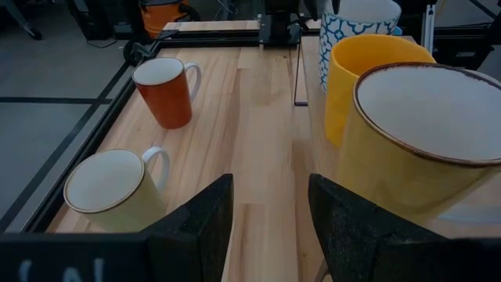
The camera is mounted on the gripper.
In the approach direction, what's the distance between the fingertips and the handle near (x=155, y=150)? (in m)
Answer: The forward distance from the fingertips along the gripper's axis to the handle near (x=155, y=150) is 0.241 m.
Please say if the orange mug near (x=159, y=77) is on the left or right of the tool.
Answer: Measured against the claw, the orange mug near (x=159, y=77) lies left.
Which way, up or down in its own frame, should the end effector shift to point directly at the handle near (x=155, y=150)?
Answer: In the end effector's frame, the vertical direction toward the handle near (x=155, y=150) is down.
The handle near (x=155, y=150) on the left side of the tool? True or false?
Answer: true
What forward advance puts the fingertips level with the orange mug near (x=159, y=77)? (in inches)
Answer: The fingertips would come level with the orange mug near (x=159, y=77) after a forward move of 14.8 in.
